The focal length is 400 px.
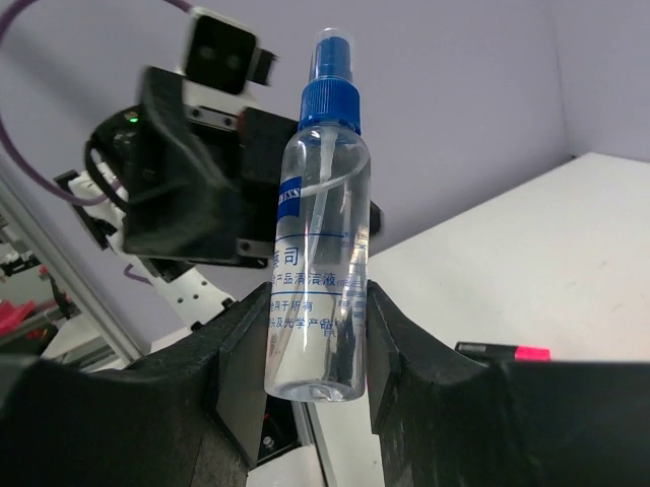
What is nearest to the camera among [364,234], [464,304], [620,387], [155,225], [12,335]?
[620,387]

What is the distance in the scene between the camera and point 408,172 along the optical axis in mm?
803

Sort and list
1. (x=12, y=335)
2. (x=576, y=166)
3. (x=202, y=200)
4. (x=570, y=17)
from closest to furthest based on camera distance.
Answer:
(x=202, y=200) → (x=570, y=17) → (x=576, y=166) → (x=12, y=335)

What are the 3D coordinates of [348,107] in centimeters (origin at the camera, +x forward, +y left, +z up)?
(14.1, -0.5, 4.7)

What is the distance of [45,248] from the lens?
64.0cm

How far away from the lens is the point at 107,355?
2.736 feet

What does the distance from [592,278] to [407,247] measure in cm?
32.1

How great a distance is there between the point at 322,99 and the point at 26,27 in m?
0.646

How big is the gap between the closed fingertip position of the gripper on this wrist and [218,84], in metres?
0.172

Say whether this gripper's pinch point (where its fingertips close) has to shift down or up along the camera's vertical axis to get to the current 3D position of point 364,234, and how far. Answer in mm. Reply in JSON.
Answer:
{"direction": "up", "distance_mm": 21}

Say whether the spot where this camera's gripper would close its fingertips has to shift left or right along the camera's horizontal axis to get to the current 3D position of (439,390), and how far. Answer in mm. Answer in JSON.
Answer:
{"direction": "right", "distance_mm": 17}

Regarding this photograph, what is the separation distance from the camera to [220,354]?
3.20 inches

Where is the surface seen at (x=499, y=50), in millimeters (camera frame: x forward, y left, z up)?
(761, -319, 368)

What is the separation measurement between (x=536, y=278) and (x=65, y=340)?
3.532 feet

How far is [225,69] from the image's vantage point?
0.822 feet

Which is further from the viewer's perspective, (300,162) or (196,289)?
(196,289)

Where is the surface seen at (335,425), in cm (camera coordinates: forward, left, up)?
(47.3, -0.2, -22.1)

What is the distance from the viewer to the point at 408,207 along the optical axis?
830 millimetres

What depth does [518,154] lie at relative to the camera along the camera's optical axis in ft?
2.801

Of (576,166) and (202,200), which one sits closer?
(202,200)

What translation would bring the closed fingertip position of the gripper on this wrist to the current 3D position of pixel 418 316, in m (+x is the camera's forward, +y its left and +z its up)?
(0.438, -0.131, -0.092)

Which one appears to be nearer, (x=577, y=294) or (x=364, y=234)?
(x=364, y=234)

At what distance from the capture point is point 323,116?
5.39 inches

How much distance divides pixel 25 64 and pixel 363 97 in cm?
52.3

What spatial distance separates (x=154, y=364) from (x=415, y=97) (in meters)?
0.764

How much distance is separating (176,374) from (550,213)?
0.745m

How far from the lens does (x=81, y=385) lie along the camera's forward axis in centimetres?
4.1
